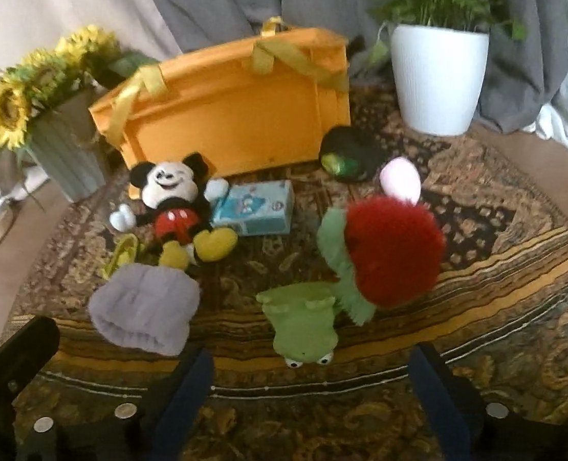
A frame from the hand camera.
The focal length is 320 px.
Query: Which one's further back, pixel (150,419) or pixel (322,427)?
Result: pixel (322,427)
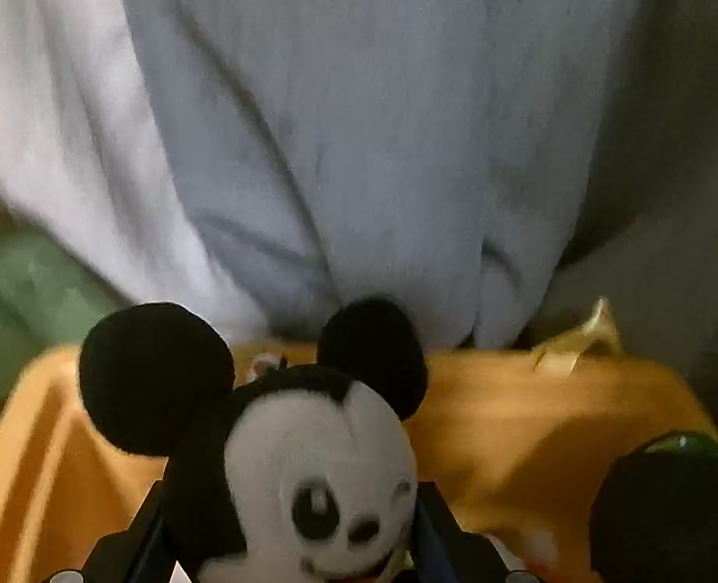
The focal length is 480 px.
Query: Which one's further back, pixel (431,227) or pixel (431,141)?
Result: pixel (431,227)
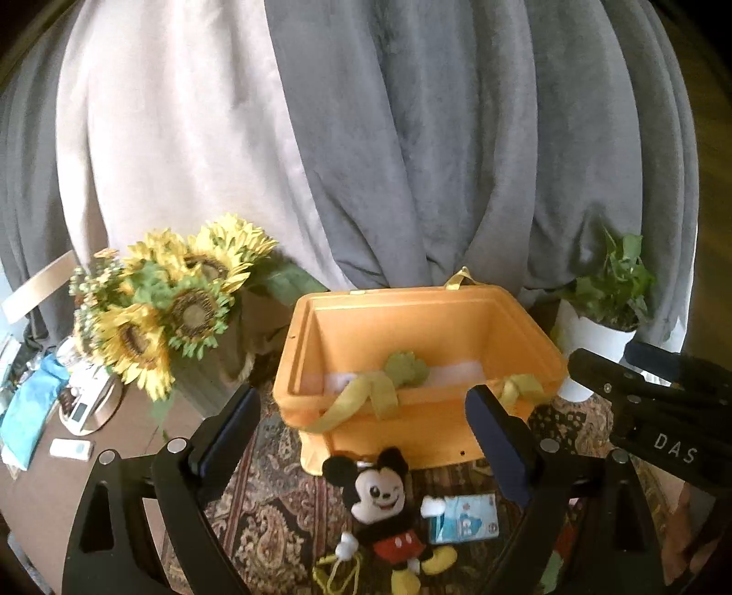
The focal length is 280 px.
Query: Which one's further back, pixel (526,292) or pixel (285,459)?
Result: pixel (526,292)
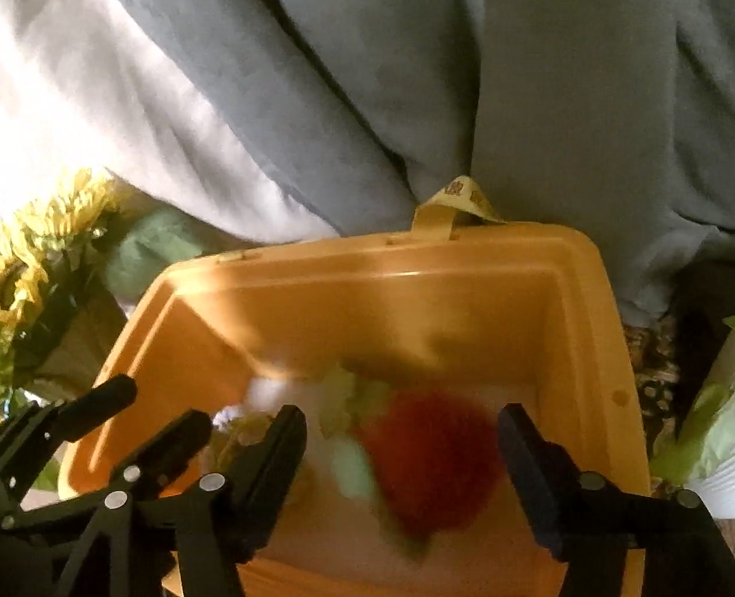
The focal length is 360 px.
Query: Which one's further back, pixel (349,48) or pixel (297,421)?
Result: pixel (349,48)
